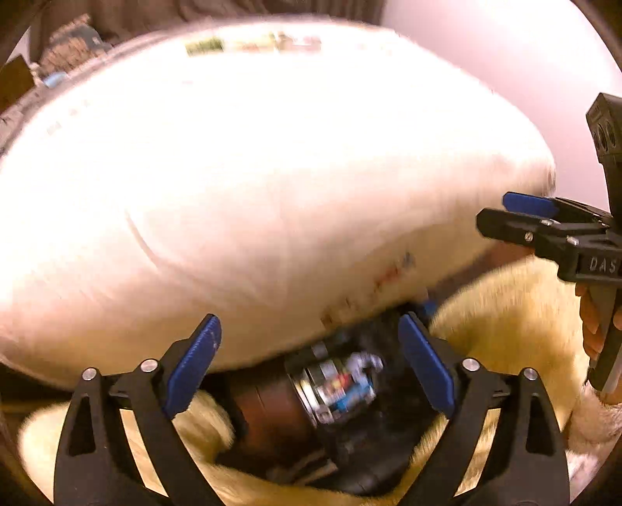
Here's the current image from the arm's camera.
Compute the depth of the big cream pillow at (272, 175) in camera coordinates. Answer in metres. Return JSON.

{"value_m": 0.130}

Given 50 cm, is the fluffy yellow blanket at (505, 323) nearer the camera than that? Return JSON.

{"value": true}

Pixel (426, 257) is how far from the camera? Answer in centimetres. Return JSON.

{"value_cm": 24.9}

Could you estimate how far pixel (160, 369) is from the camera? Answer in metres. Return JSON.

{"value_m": 0.061}

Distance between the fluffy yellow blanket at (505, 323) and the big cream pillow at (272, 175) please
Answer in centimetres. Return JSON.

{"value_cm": 34.6}

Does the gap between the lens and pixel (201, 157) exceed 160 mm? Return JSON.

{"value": false}

